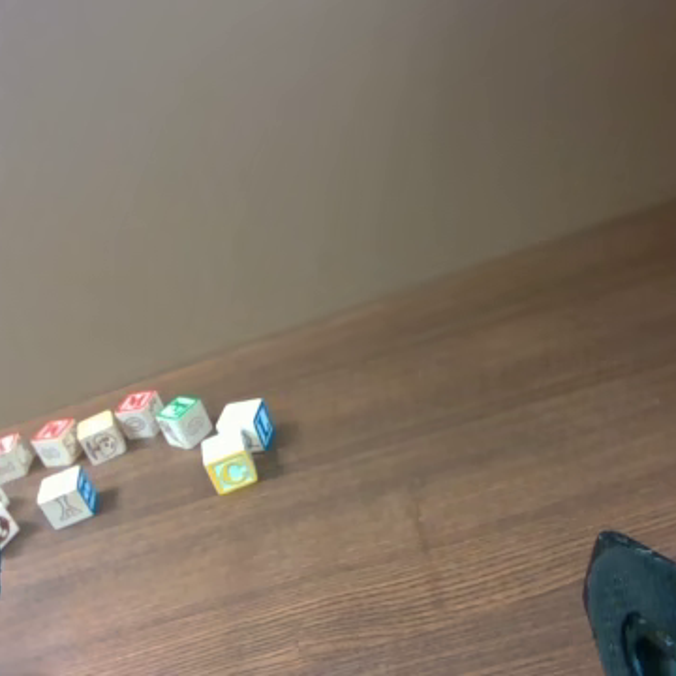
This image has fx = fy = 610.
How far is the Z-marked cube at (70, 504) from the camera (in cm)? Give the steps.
Actual span ≈ 3.7 cm
Edges: (58, 474), (77, 521)
Span in the image = √((77 − 58)² + (521 − 474)²) = 51 px
Depth = focal length × actual span ÷ span in the image = 610 × 3.7 ÷ 51 = 44.3 cm
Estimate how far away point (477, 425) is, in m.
0.405
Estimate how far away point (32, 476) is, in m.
0.535
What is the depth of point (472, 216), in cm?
61.3
